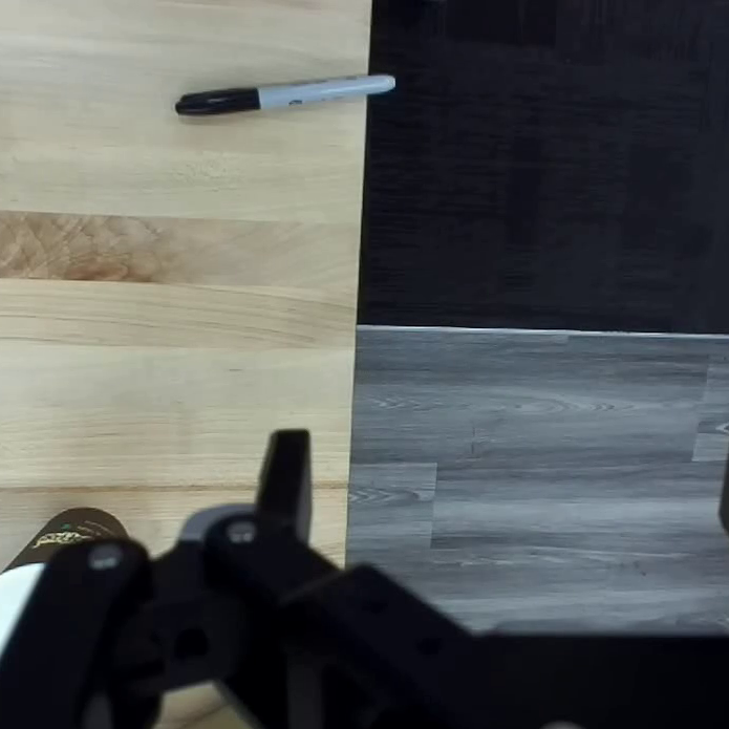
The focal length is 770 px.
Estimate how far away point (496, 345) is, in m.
1.507
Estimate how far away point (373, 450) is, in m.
1.523
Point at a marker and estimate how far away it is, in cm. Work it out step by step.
Position in the image: (280, 95)
Endpoints: (175, 106), (394, 83)
Size in the image = sqrt((394 - 175)^2 + (106 - 83)^2) = 220 px
Physical size: about 13.7 cm
Distance from the camera = focal length * physical size / size in the image = 770 * 13.7 / 220 = 48.0 cm
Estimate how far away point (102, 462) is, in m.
0.534
